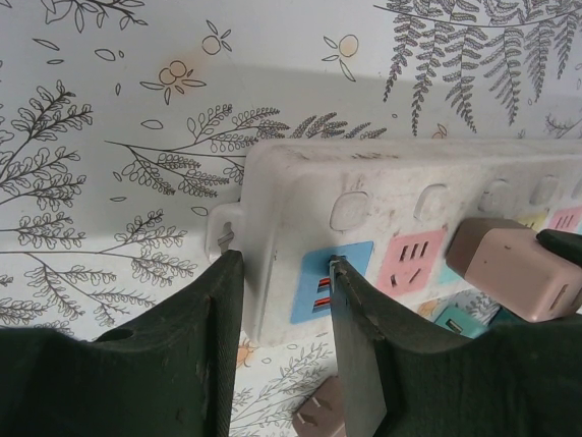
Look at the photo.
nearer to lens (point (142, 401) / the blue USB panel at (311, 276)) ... Point (142, 401)
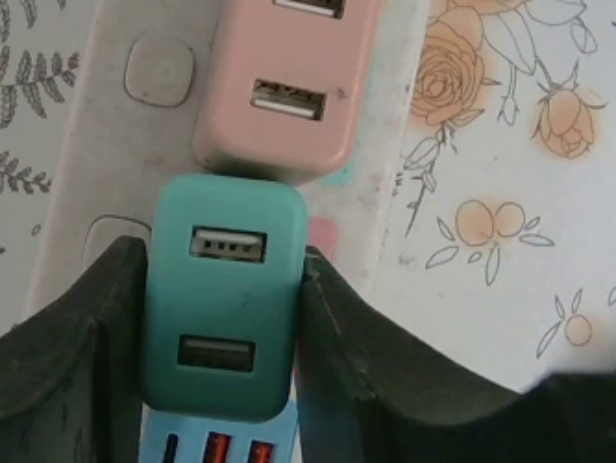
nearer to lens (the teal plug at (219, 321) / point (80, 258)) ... The teal plug at (219, 321)
